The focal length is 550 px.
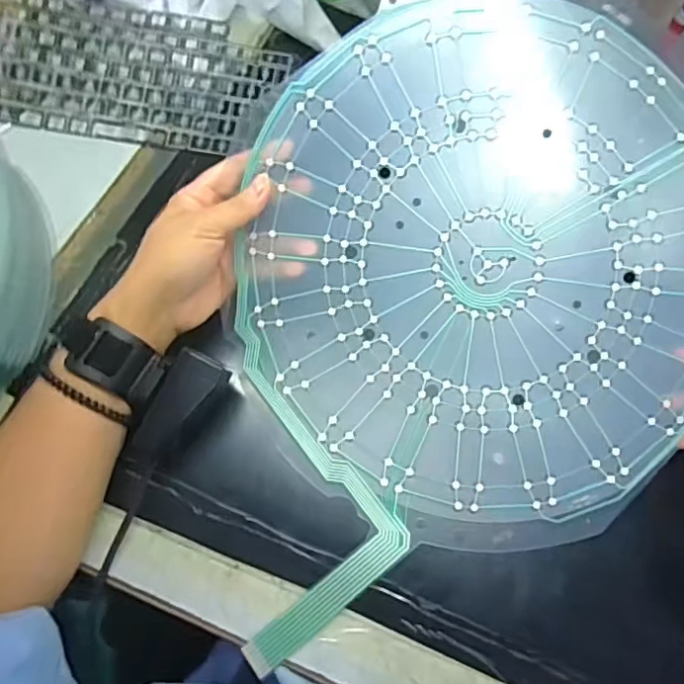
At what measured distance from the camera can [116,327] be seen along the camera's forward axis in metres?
0.343

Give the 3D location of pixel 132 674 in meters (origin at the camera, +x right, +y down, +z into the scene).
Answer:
(-0.205, 0.329, 0.567)

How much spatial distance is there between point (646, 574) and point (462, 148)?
0.308m

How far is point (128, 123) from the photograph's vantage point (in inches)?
19.15

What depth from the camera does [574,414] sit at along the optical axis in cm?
36.2

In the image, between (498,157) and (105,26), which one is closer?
(498,157)

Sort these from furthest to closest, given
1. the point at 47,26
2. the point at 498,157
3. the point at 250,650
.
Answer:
the point at 47,26, the point at 498,157, the point at 250,650

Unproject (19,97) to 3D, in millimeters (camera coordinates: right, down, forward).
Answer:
(-271, -207, 487)

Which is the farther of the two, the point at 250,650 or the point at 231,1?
the point at 231,1

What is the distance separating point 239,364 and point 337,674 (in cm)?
20.5

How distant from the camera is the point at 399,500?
1.194 feet

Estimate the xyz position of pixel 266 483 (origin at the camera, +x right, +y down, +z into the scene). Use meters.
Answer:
(-0.049, 0.094, 0.373)

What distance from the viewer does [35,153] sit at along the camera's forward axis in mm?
486

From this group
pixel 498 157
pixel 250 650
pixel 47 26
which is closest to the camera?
pixel 250 650

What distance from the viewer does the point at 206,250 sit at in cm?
35.7

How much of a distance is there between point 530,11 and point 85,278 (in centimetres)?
36.5

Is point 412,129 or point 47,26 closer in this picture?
point 412,129

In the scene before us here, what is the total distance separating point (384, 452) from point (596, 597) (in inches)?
6.49

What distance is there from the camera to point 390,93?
1.184 feet

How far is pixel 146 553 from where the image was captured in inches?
14.13

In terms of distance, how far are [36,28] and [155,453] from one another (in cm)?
39.2

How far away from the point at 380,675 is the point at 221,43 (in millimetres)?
506

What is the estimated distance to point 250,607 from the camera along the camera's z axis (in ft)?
1.131
